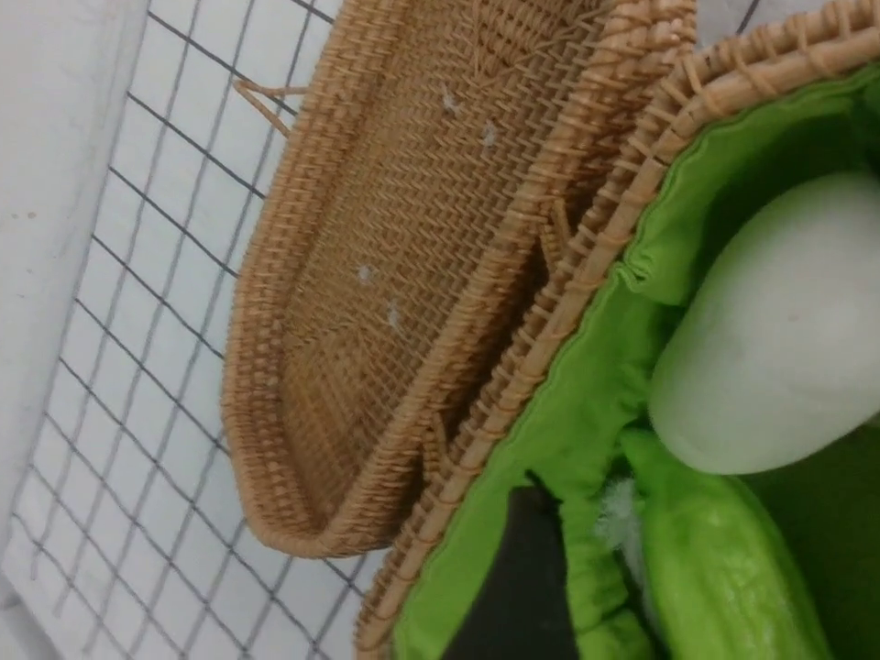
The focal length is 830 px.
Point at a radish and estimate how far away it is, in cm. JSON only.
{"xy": [821, 317], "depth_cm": 17.2}
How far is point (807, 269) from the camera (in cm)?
17.4
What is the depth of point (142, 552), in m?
0.53
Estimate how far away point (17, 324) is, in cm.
53.8
